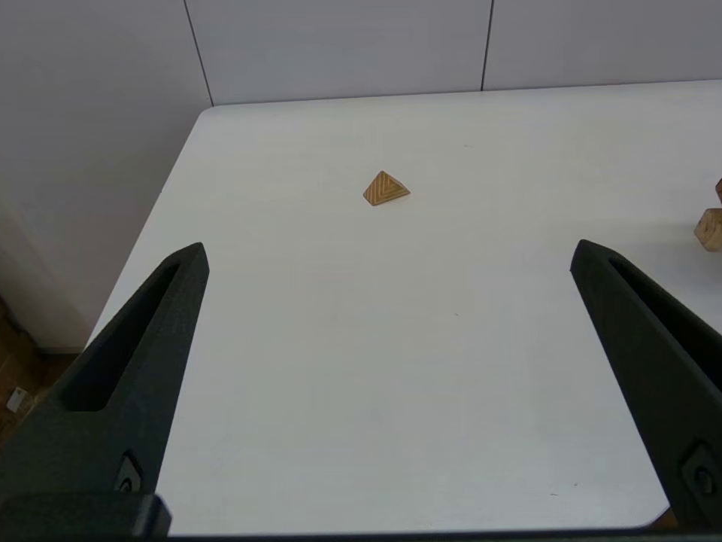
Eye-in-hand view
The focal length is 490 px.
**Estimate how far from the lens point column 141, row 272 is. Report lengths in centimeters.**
The camera is 46.4 cm from point column 141, row 272.

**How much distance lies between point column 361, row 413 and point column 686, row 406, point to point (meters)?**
I'd say 0.285 m.

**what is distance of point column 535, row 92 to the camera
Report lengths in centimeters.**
70.1 cm from the camera.

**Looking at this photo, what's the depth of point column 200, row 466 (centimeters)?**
About 32.3 cm.

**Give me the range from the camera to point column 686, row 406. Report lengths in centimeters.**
Estimated at 7.8 cm.

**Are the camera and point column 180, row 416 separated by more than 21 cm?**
Yes

